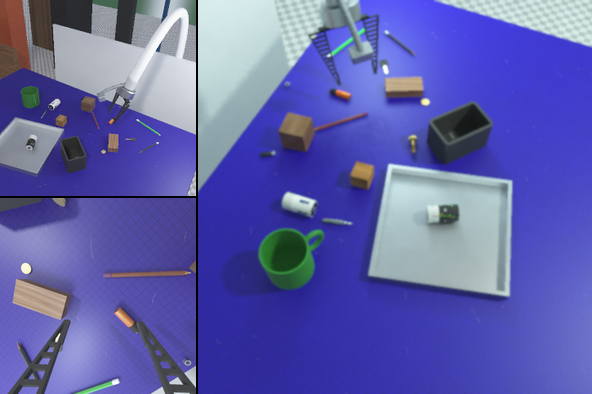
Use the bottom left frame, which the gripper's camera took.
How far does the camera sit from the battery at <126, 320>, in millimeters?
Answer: Roughly 158 mm.
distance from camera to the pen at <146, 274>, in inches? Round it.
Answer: Roughly 6 in.
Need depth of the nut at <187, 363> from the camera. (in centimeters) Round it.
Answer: Roughly 17 cm.
